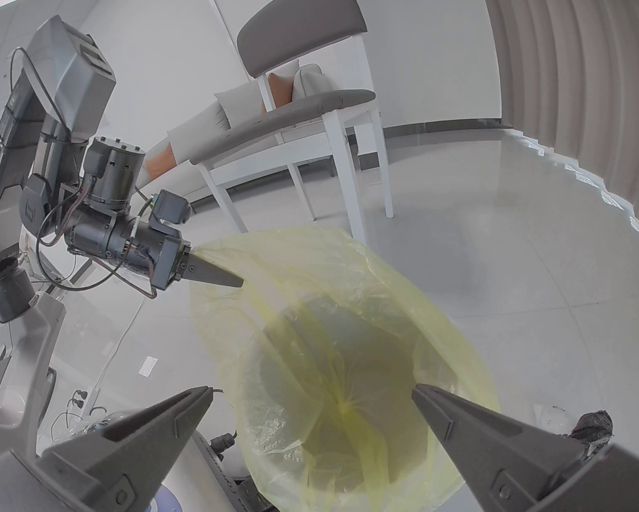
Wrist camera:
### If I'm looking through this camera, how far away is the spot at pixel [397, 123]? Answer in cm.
168.9 cm.

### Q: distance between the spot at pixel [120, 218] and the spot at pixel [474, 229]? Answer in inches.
33.5 in.

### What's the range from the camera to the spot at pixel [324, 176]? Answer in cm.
140.8 cm.

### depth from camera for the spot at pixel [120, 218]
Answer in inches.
7.5 in.

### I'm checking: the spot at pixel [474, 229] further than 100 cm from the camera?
No.

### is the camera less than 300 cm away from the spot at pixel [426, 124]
Yes.

